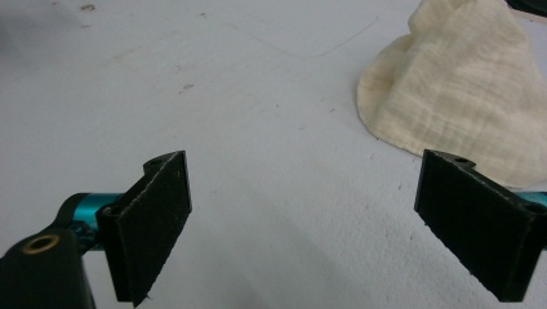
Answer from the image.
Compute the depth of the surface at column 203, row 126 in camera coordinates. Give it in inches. about 8.4 in
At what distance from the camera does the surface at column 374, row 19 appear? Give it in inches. about 12.7 in
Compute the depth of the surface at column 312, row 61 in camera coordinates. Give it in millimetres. about 269 mm
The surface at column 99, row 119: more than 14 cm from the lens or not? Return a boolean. true
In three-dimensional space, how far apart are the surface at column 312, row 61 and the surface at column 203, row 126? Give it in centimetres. about 12.7 cm
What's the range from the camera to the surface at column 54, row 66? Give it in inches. about 10.7 in
